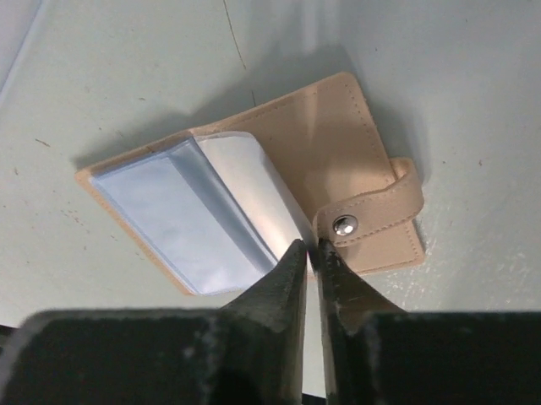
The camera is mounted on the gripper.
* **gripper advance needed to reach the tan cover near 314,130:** 1.2 inches
